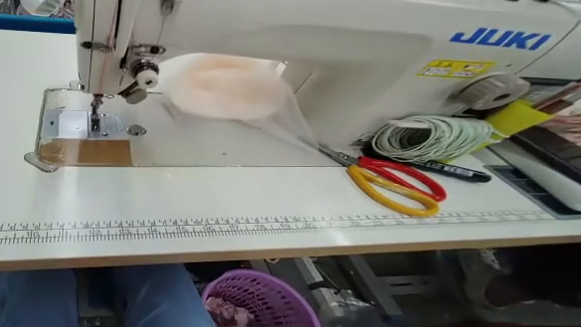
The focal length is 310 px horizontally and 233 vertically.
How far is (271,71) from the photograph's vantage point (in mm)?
507

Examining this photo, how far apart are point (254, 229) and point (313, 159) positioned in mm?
163

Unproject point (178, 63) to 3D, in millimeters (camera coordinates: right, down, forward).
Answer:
(-142, -190, 426)

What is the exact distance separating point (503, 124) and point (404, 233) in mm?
202

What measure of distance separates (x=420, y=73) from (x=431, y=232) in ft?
0.696

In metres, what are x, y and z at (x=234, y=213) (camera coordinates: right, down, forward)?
(-0.049, 0.065, 0.316)

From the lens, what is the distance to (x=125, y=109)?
0.357 meters

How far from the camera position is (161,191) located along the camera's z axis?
0.291 meters

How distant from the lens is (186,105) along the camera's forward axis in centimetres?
40.3

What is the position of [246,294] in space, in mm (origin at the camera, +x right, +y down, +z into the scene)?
(-119, 506, 975)

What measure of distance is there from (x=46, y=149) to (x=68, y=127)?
0.170 feet

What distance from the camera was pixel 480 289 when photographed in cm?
149.8

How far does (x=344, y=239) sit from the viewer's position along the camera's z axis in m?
0.362

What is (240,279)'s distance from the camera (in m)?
0.936

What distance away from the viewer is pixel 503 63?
416 mm

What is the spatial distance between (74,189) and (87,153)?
6.2cm

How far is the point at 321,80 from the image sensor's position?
41.2 cm

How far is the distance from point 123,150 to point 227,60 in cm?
26.0
